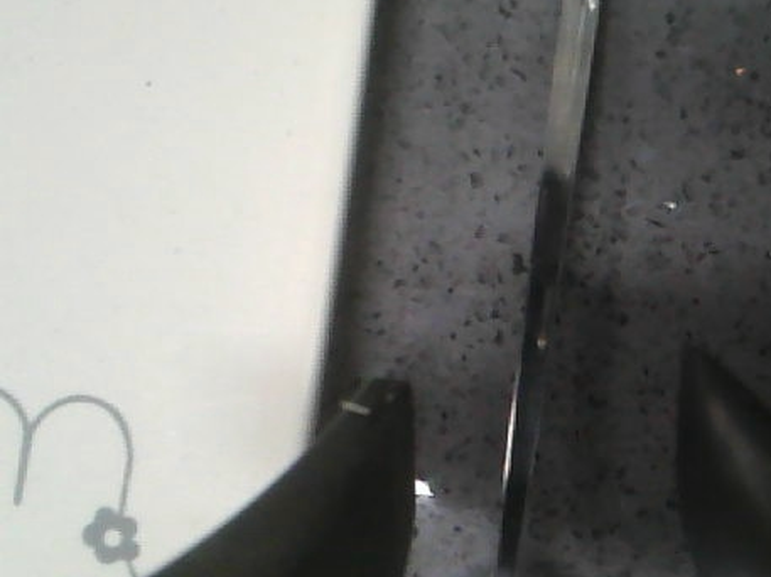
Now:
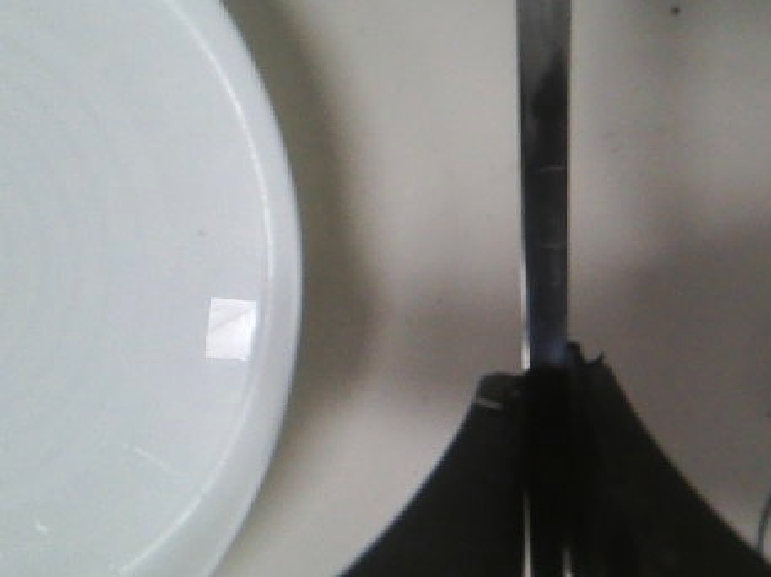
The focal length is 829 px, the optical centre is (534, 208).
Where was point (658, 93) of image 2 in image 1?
out of view
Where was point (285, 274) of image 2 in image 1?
out of view
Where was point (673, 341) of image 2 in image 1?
out of view
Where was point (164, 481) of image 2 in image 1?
out of view
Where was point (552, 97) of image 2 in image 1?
moved
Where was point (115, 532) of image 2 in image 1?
out of view
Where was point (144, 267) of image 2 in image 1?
out of view
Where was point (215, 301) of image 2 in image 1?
out of view
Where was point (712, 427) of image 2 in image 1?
out of view
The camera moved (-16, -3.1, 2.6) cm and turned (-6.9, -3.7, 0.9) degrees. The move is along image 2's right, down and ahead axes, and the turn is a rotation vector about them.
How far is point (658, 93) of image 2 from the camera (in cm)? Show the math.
Match in image 1: out of view, so can't triangulate
Depth by eye ≈ 16.0 cm
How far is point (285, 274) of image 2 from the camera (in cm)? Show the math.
Match in image 1: out of view, so can't triangulate
Depth by eye ≈ 15.9 cm
